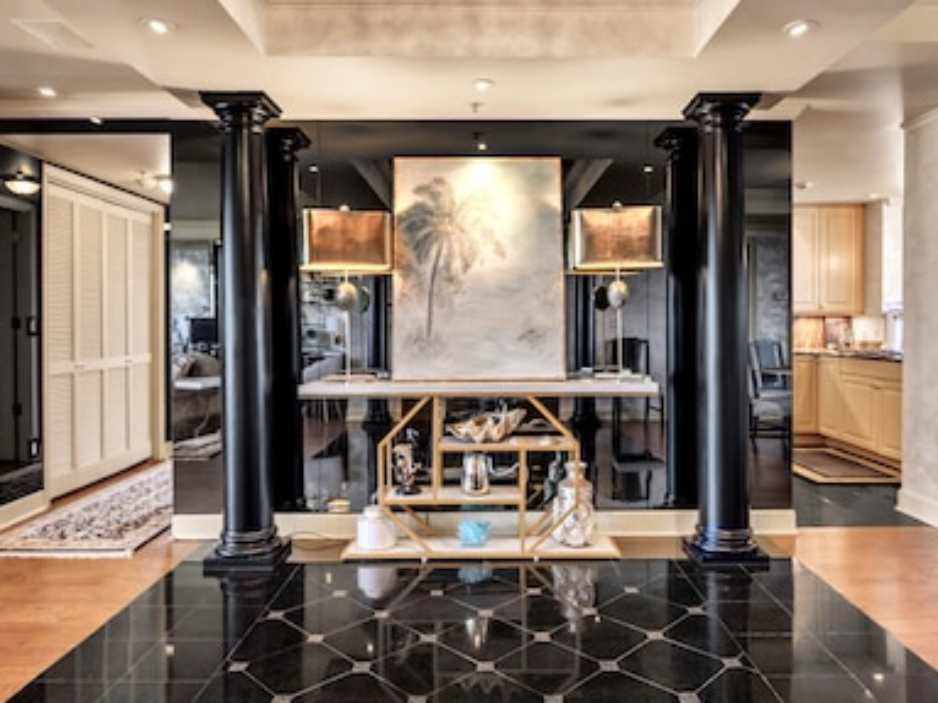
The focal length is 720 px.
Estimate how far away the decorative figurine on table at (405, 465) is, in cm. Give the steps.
Edges: (405, 441), (405, 495)
True size ≈ 32.4 cm
Size in the image = 495 − 441 = 54 px
Depth = focal length × true size / size in the image = 720 × 32.4 / 54 = 432.0 cm
